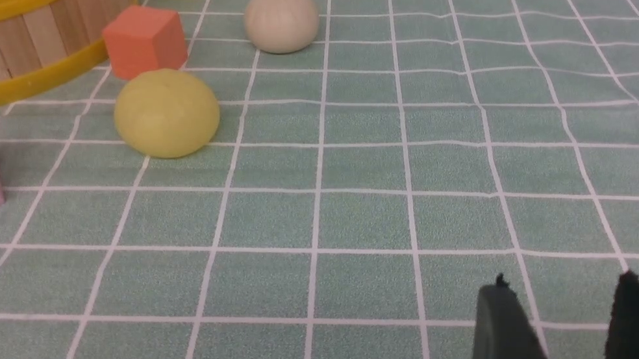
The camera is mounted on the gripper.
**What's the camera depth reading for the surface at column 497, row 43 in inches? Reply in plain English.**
From where the picture was taken, the surface at column 497, row 43 is about 15.9 inches away.

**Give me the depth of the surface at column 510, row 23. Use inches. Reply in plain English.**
The z-distance from the camera to the surface at column 510, row 23 is 16.7 inches.

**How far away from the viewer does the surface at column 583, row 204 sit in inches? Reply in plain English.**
The range from the camera to the surface at column 583, row 204 is 11.4 inches.

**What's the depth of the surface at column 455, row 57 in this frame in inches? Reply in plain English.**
Measured from the camera, the surface at column 455, row 57 is 15.5 inches away.

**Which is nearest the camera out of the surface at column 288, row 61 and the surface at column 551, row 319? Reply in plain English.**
Out of the surface at column 288, row 61 and the surface at column 551, row 319, closest to the camera is the surface at column 551, row 319.

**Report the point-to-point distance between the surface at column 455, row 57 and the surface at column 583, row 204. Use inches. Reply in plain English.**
The surface at column 455, row 57 and the surface at column 583, row 204 sit about 5.7 inches from each other.

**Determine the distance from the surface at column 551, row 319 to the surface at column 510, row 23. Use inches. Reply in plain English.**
As the crow flies, the surface at column 551, row 319 to the surface at column 510, row 23 is 9.9 inches.

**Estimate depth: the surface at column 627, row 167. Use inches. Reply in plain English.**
The surface at column 627, row 167 lies at roughly 12.1 inches from the camera.

